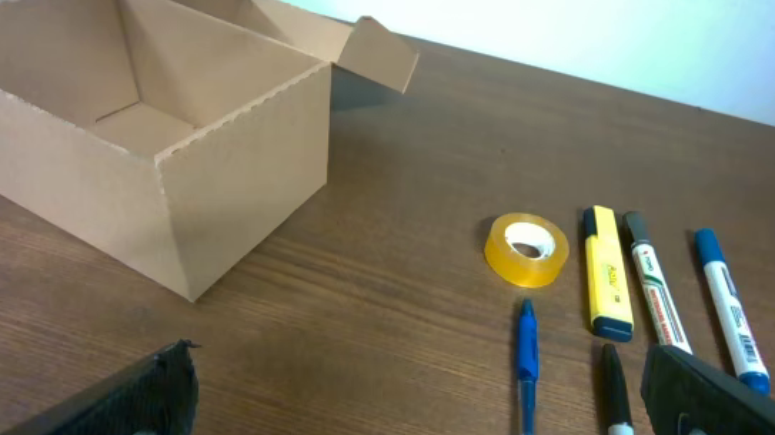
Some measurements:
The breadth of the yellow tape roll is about 5.2 centimetres.
